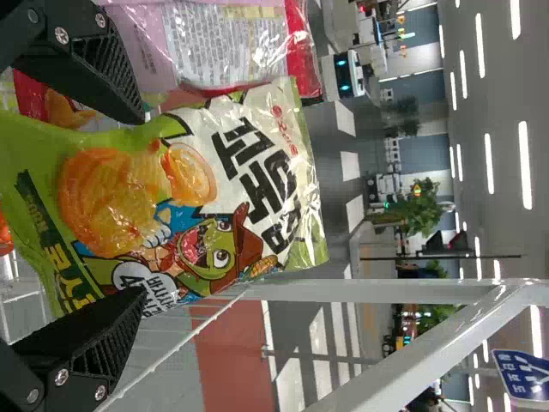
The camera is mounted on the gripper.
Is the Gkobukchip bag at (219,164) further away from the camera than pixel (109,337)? yep
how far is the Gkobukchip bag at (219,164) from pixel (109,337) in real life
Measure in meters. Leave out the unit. 0.150
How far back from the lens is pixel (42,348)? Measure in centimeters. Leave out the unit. 9.5
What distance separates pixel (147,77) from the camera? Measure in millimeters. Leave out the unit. 243
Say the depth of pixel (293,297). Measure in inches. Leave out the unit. 11.9
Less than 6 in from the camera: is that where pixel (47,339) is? yep
